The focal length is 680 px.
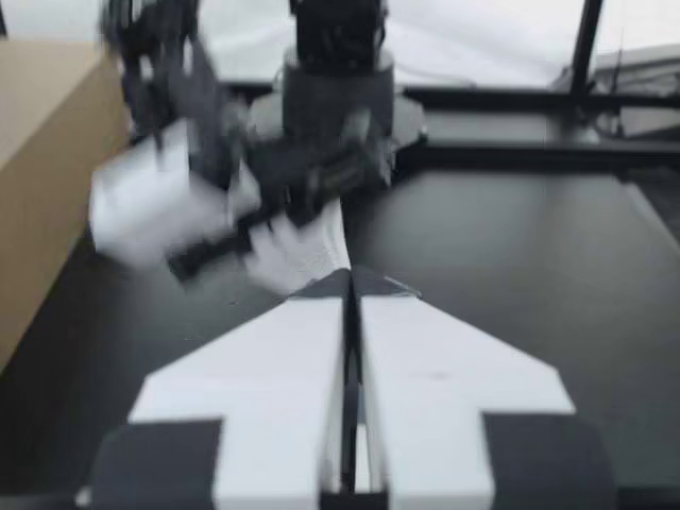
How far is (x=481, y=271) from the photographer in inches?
22.66

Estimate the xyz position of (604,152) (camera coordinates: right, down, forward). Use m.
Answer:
(0.264, -0.108, 0.737)

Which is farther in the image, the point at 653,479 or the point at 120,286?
the point at 120,286

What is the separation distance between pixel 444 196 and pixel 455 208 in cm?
2.5

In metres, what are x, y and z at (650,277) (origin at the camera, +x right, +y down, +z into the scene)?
(0.245, 0.022, 0.574)

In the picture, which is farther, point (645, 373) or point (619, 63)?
point (619, 63)

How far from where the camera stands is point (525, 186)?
697mm

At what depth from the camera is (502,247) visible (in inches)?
23.87

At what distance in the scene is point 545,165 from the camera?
736 mm

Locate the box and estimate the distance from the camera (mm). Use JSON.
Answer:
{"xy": [43, 159], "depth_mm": 516}

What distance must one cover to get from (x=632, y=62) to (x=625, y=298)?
63.3cm

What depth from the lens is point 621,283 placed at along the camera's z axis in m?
0.567

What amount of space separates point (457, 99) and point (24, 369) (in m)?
0.599

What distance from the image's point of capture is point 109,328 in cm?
50.4

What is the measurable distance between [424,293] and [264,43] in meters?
0.593

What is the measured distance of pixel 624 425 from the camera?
1.446ft

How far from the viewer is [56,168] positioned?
0.541 meters
